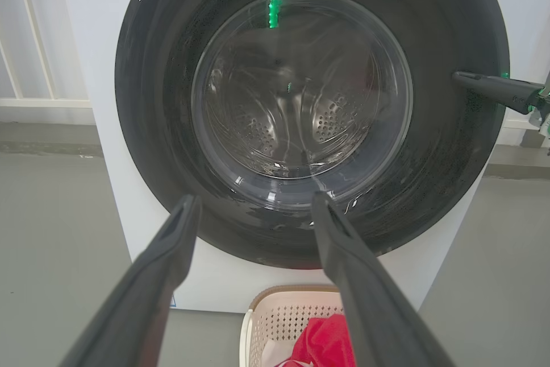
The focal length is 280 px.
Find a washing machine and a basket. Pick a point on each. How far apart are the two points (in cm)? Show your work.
Washing machine: at (269, 63), depth ≈ 37.8 cm
Basket: at (286, 305), depth ≈ 50.8 cm
Gap across the image ≈ 40.3 cm
Depth gap = 50.8 - 37.8 = 13.0 cm
Total distance = √(gap across the image² + depth gap²) = √(40.3² + 13.0²) = 42.3 cm
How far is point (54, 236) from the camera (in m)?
0.798
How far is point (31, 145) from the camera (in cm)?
117.6
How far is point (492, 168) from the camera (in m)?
1.169
